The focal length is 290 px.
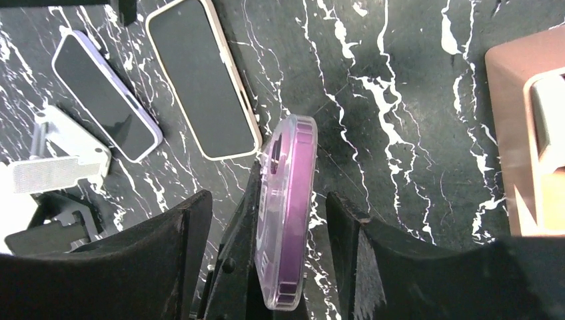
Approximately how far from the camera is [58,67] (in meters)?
0.34

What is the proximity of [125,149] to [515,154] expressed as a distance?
0.39m

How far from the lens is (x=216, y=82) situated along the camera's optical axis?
27.0cm

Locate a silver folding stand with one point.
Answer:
(62, 157)

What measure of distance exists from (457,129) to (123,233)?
232mm

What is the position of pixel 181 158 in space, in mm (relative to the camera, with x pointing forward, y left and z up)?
(351, 123, 6)

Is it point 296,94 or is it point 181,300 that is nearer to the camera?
point 181,300

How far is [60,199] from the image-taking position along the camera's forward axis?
0.50 metres

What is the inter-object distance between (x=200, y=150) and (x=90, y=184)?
249 mm

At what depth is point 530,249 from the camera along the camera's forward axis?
33mm

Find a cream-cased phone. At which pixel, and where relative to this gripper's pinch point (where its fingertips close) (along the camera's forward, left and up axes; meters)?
(202, 80), offset (0.125, 0.068, 0.096)

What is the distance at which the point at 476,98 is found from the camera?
0.680 ft

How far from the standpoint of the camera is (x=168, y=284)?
0.304ft

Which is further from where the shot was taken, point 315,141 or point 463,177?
point 463,177

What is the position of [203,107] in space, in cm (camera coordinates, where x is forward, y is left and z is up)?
(29.0, 8.0, 5.6)

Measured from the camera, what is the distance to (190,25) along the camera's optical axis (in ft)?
0.83

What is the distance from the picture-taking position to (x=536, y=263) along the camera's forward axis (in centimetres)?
3.2

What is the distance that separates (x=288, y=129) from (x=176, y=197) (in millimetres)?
321

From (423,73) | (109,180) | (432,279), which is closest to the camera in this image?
(432,279)

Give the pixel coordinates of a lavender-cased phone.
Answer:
[107, 97]
